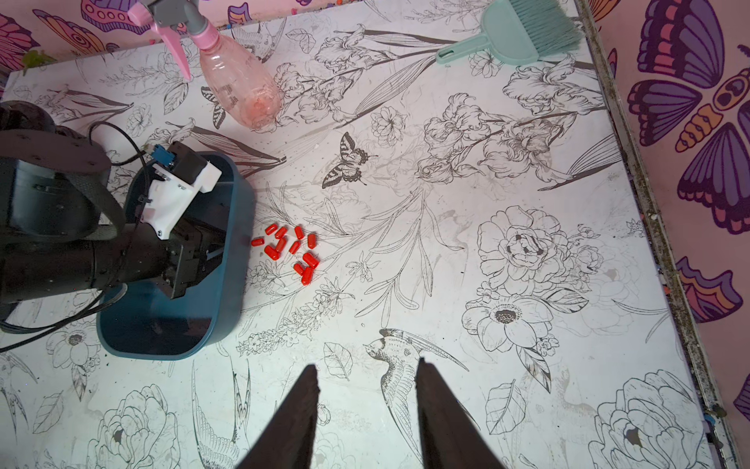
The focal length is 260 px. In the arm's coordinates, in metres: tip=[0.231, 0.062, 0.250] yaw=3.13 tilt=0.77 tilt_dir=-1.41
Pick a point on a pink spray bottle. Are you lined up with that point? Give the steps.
Pink spray bottle: at (240, 89)
Going straight down, the gripper lands at: (401, 335)
Gap right in the picture ≈ -0.215 m
Gap up in the picture ≈ 0.302 m
Picture right, in the arm's axes = (cos(yaw), sin(yaw)) = (cos(3.13), sin(3.13)) = (-1.000, 0.012)
Picture up, in the arm's axes = (-sin(yaw), cos(yaw)) = (-0.012, -1.000)
Move = gap right * picture right + gap up * picture up = -0.215 * (-1.000, 0.012) + 0.302 * (-0.012, -1.000) = (0.211, -0.305) m
Target = tip + move = (0.231, 0.062) + (0.211, -0.305) = (0.442, -0.243) m
Distance to move = sqrt(0.211^2 + (-0.305)^2) = 0.371 m
Lined up (within 0.02 m)? 0.371 >= 0.02, so no
